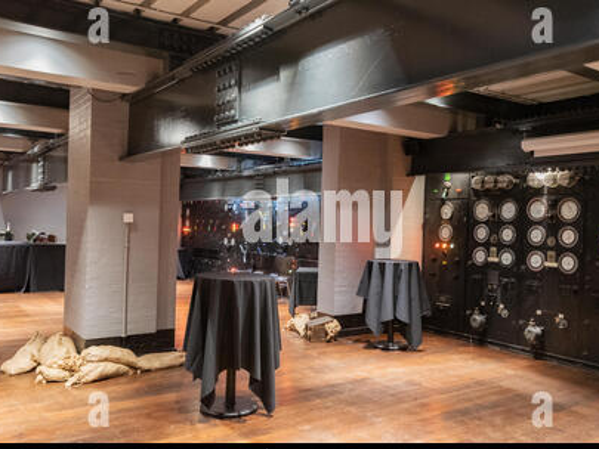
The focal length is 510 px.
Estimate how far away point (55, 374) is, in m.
4.973
